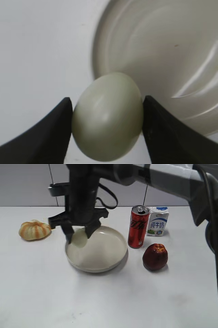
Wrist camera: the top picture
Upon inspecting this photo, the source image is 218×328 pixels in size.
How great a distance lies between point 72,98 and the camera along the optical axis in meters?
0.24

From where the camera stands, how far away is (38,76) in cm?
24.3

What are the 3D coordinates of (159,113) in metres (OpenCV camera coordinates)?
(0.028, 0.021, 0.094)

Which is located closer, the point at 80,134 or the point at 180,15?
the point at 80,134

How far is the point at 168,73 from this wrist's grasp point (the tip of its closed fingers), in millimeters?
102

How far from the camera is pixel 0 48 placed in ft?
0.81

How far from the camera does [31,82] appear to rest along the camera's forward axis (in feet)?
0.81

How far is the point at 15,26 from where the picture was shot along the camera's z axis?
0.23 metres

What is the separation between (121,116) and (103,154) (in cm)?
2.6

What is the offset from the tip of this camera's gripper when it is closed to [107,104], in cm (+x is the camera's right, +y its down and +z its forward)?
(0.0, -0.8, -1.9)

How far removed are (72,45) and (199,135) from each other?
7.16 inches

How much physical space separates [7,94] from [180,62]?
0.831 feet

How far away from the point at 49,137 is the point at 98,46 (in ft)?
0.48

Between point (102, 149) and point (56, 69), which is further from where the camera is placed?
point (56, 69)

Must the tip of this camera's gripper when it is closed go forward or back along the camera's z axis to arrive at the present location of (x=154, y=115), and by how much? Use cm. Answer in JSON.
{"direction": "back", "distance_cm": 2.5}

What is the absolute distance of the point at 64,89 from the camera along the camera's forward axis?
0.24 m

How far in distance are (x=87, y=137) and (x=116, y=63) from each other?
0.383 ft

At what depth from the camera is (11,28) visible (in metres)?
0.24

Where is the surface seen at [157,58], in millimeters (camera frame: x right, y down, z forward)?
(54, -20, 191)

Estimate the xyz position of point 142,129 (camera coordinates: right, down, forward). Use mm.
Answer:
(22, 36, 115)

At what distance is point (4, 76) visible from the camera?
0.26 metres

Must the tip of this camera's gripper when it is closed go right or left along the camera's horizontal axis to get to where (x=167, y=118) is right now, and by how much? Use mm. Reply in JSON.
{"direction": "right", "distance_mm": 32}

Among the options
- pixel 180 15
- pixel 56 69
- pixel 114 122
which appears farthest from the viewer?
pixel 56 69

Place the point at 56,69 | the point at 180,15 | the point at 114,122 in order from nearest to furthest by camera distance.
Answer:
1. the point at 114,122
2. the point at 180,15
3. the point at 56,69

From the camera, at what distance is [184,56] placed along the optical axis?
184 millimetres

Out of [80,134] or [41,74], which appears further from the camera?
[41,74]

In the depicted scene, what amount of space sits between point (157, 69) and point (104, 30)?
3.02 inches
